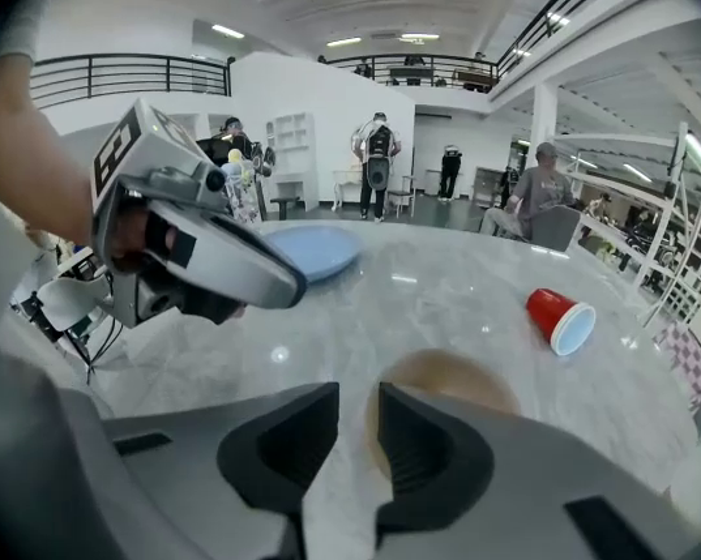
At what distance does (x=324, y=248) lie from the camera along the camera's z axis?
443 mm

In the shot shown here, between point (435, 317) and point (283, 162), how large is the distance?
179.78 inches

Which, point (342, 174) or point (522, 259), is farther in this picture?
point (342, 174)

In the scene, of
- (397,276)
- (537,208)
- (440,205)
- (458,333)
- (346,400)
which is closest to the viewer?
(346,400)

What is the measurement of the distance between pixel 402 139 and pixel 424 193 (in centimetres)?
246.5

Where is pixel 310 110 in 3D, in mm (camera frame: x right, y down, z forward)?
(-809, -3256, 3109)

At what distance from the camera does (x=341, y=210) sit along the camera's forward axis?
12.235 feet

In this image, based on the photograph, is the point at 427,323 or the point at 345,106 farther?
the point at 345,106

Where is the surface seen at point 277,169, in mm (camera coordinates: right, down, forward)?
(-1585, -2388, 3841)

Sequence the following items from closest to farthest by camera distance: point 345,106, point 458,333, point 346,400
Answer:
point 346,400
point 458,333
point 345,106

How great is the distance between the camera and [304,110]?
10.221 feet

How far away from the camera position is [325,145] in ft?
11.299

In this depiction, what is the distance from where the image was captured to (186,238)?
87 millimetres

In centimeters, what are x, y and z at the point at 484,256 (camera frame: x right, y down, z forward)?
(31.6, -5.8, 40.7)

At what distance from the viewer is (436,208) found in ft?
12.989

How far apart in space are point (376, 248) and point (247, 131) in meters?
4.970

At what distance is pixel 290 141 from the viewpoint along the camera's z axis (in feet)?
11.420

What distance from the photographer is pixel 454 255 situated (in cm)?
41.3

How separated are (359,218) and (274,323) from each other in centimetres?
319.4

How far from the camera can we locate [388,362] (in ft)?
0.657

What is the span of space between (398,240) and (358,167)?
3668mm

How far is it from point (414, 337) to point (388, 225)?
0.437 m

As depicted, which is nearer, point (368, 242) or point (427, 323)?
point (427, 323)
